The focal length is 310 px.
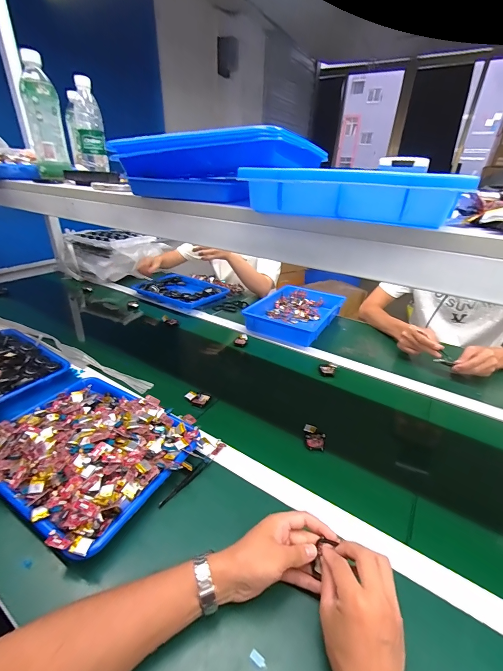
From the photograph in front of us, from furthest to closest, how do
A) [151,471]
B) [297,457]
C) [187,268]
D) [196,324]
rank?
[187,268]
[196,324]
[297,457]
[151,471]

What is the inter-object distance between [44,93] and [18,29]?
0.818m

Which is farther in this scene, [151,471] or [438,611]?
[151,471]

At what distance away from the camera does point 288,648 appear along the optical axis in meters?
0.331

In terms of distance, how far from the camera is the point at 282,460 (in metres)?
0.587

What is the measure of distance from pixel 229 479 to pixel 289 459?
13.6 centimetres

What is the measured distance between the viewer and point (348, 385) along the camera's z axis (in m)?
0.750

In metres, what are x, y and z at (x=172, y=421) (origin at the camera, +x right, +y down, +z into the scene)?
(-0.146, 0.160, 0.568)

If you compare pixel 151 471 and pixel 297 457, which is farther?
pixel 297 457

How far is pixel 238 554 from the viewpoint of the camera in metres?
0.354

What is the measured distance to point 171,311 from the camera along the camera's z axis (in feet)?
3.487

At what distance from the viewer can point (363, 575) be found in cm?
31.4

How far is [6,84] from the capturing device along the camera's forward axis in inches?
39.75

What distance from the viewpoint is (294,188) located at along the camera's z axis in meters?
0.309

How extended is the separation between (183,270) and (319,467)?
1.103 m

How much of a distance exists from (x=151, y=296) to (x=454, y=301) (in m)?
1.023

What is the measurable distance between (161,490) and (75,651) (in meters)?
0.200

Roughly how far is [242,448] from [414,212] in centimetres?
50.1

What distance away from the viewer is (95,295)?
50.17 inches

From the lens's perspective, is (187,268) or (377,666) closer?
(377,666)

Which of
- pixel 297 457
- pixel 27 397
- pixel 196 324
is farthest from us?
pixel 196 324

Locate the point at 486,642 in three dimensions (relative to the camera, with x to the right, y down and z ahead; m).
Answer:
(0.246, 0.321, 0.320)

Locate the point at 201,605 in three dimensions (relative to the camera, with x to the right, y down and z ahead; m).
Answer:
(-0.053, 0.288, 0.326)
